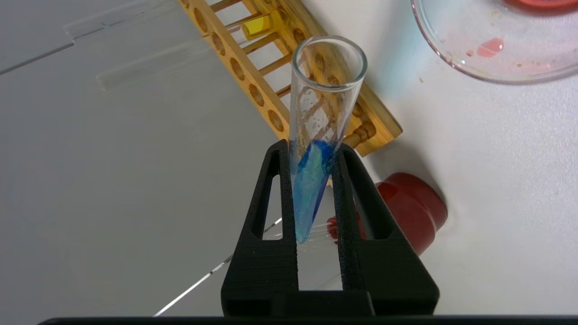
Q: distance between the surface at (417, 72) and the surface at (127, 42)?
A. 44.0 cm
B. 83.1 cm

A. 44.0 cm

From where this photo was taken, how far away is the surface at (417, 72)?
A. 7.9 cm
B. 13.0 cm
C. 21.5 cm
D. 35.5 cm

C. 21.5 cm

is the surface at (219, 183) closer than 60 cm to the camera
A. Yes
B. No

A. Yes

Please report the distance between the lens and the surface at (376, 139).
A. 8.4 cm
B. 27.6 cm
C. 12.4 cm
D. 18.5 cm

B. 27.6 cm

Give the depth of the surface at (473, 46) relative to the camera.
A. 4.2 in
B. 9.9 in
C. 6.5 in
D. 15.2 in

C. 6.5 in

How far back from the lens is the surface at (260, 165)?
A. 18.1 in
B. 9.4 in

A. 18.1 in

